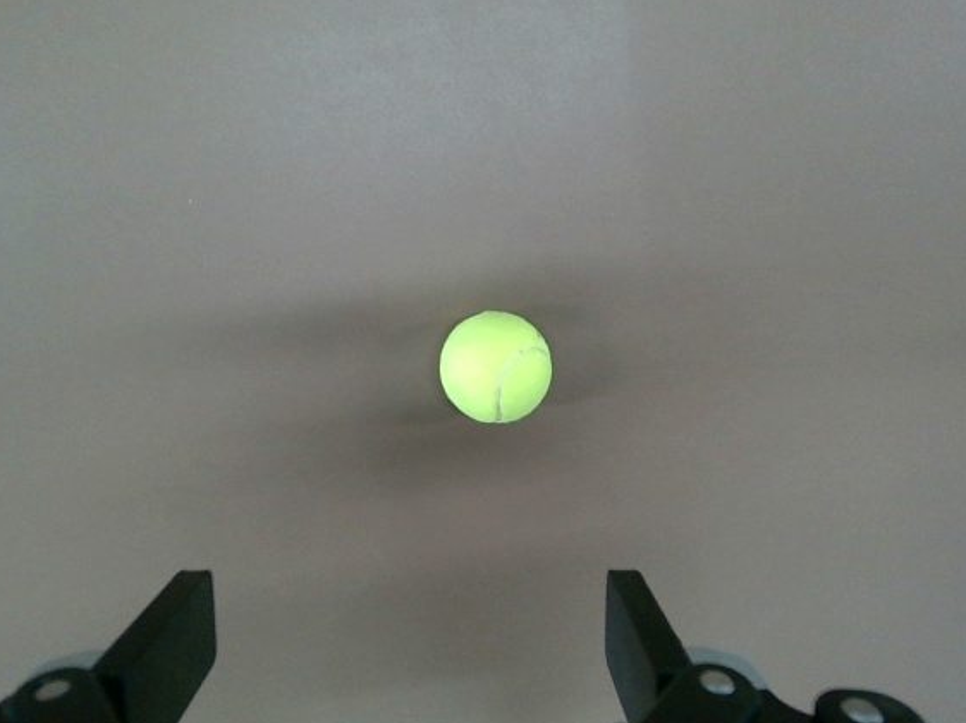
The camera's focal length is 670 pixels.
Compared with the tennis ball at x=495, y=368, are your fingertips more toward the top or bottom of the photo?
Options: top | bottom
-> bottom
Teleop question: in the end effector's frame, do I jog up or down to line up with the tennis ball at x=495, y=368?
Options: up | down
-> up
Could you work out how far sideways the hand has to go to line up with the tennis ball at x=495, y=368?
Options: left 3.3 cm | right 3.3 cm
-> right 3.3 cm
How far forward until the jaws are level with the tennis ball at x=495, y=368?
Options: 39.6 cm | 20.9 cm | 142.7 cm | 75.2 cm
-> 20.9 cm
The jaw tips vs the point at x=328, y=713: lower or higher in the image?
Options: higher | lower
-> higher
